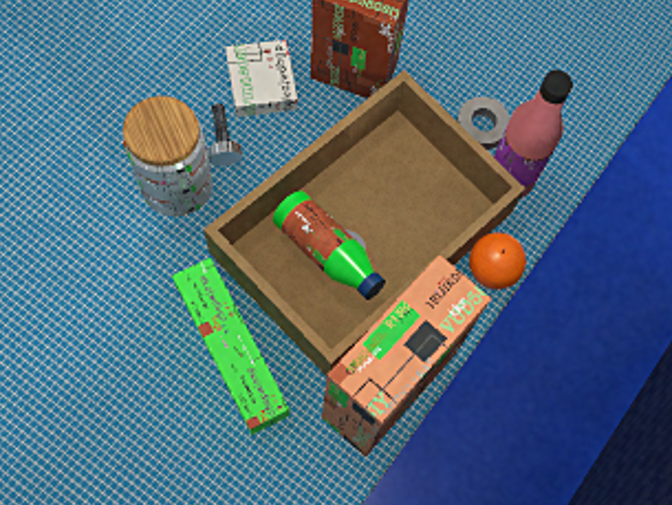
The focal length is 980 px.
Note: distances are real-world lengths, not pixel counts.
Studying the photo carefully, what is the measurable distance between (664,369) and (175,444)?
105.7 cm

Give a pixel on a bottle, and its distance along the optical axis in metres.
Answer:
[534, 131], 1.029 metres

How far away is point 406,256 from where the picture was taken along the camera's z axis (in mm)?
1144

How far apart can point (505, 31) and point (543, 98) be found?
30.3 cm

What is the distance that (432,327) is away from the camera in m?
0.894

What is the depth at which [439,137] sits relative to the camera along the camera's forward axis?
1166mm

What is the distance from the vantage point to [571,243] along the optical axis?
77.31 inches

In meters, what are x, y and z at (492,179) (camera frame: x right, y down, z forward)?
(0.182, -0.085, 1.128)

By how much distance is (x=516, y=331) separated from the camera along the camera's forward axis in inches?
74.65

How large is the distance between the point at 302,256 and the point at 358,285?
100mm

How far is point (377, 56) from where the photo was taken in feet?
3.666

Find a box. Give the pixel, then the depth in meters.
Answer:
(358, 25), 1.076 meters

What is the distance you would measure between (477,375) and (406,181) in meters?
0.782

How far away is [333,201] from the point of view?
116.4cm

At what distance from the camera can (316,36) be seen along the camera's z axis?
1.127 m

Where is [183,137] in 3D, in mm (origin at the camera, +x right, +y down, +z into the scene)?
(-153, -117, 1024)
